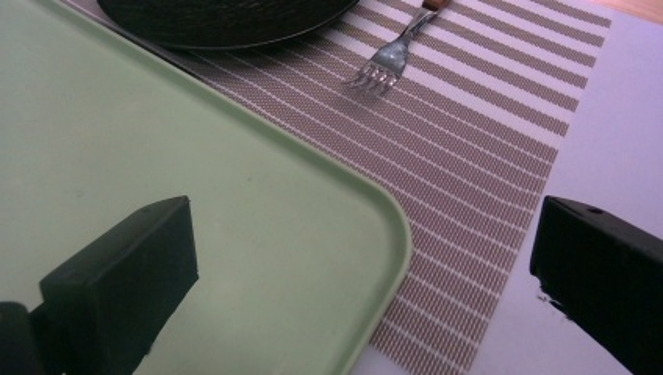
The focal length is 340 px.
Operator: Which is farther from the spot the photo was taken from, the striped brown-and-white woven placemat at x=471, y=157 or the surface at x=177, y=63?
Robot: the surface at x=177, y=63
